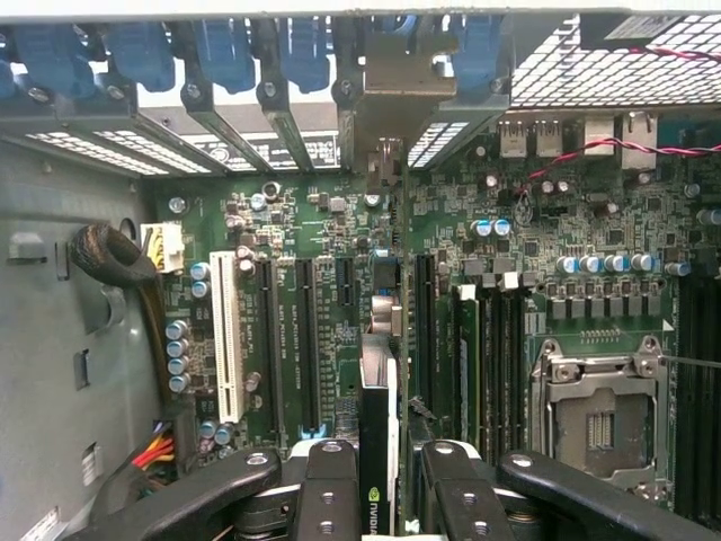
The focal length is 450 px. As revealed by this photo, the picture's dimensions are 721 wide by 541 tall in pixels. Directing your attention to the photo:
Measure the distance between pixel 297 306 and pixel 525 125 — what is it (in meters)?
0.143

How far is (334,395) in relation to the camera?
236 millimetres

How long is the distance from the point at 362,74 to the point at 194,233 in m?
0.142

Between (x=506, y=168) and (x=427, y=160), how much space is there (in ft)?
0.169

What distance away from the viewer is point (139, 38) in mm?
103

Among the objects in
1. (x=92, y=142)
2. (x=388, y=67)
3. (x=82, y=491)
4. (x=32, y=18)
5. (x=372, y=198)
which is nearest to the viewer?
(x=32, y=18)

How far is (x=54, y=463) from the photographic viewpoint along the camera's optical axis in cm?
15.4

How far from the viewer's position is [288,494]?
91mm

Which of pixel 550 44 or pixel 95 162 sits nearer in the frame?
pixel 550 44

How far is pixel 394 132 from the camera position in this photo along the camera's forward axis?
0.473 feet

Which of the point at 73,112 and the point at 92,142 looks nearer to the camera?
the point at 73,112

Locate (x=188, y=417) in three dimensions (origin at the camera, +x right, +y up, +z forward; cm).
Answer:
(-8.7, -7.2, 22.4)

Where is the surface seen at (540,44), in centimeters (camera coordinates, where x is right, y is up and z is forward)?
(5.3, 6.7, 12.8)

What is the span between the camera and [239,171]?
0.220 meters

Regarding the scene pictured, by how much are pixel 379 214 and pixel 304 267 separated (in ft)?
0.155

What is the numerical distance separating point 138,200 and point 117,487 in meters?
0.131

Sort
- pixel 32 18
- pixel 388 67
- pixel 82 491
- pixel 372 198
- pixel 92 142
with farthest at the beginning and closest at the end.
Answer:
pixel 372 198
pixel 82 491
pixel 92 142
pixel 388 67
pixel 32 18

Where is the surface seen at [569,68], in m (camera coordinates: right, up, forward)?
(0.071, 0.070, 0.149)

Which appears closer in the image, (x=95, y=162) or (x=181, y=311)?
(x=95, y=162)

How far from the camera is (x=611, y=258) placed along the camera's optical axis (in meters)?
0.230

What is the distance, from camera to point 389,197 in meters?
0.230

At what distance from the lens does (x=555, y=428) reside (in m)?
0.239

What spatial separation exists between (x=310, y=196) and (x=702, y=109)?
0.618 ft
